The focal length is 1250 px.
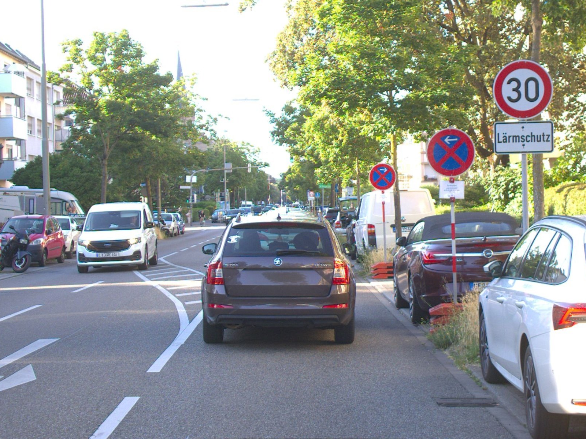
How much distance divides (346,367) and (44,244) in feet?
85.2

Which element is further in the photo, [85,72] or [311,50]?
[85,72]

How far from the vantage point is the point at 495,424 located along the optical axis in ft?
30.1

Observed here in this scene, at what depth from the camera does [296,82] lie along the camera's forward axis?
3508cm

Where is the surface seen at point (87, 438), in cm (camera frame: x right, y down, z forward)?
(-139, 148, 852)

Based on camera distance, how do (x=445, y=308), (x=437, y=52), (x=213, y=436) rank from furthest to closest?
(x=437, y=52) → (x=445, y=308) → (x=213, y=436)

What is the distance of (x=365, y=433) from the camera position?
8.70 m

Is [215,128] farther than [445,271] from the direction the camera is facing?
Yes

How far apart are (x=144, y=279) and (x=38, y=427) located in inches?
761

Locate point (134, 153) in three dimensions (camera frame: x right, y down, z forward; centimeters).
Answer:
(-719, -298, 5690)

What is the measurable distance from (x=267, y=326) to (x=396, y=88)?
610 inches

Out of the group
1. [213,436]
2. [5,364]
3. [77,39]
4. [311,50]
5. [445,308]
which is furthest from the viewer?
[77,39]

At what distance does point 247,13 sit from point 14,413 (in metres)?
29.6

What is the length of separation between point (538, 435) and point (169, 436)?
8.06ft

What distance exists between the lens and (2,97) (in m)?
79.6

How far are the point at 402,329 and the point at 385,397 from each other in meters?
5.92

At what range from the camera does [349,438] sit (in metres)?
8.52

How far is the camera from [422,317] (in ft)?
54.2

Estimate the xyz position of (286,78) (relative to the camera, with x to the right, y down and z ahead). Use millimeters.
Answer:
(-181, -4260, 38034)

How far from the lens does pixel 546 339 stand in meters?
7.87

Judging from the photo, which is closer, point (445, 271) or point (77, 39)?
point (445, 271)

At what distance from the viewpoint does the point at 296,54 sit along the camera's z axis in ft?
115

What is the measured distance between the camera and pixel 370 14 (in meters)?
28.2
